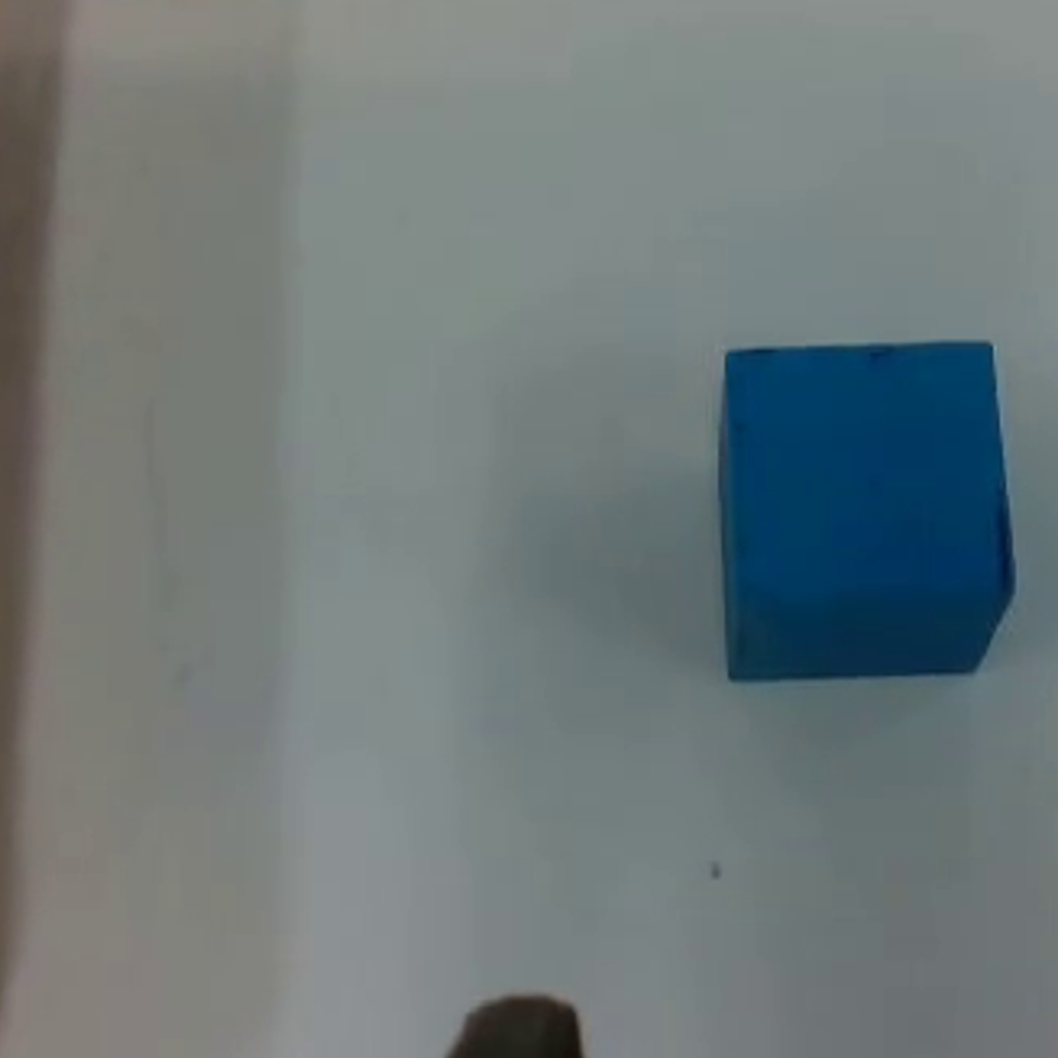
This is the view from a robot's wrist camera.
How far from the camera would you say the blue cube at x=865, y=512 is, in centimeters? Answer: I'd say 34.8 cm.
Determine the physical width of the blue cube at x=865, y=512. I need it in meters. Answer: Just about 0.050 m.
